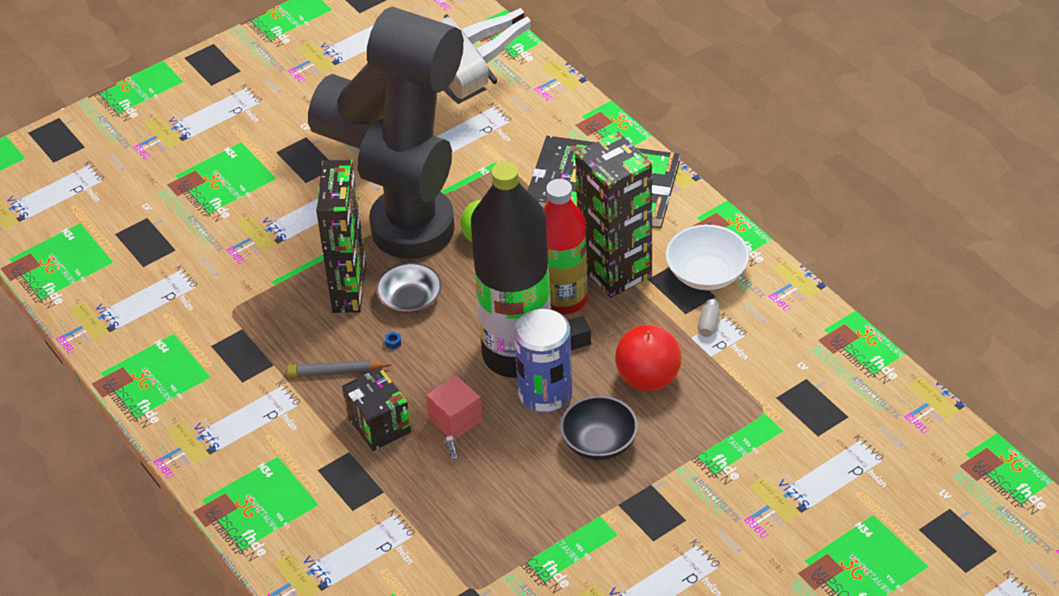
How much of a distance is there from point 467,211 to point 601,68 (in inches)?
53.20

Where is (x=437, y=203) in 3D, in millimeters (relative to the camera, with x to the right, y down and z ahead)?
(-120, -123, 2817)

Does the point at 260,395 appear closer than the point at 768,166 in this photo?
Yes

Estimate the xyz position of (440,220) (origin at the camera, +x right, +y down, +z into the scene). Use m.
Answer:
(-0.115, -0.100, 2.795)

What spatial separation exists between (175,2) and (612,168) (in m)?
1.882

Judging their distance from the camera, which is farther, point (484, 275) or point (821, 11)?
point (821, 11)

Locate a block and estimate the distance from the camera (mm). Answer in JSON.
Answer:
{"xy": [579, 333], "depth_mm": 2665}

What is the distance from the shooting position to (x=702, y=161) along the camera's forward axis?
3.895m

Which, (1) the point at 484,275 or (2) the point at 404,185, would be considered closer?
(1) the point at 484,275

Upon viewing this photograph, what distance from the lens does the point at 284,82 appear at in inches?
119.77

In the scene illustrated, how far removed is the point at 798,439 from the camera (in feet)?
8.441

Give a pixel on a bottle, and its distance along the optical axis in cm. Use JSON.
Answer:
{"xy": [508, 264], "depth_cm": 250.6}

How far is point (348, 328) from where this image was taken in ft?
8.930

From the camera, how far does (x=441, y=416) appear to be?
8.464 ft

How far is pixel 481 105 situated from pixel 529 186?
194mm

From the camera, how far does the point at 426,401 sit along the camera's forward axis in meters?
2.635

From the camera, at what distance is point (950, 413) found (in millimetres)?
2590

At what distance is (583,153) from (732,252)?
0.860 ft

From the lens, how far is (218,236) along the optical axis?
2842 mm
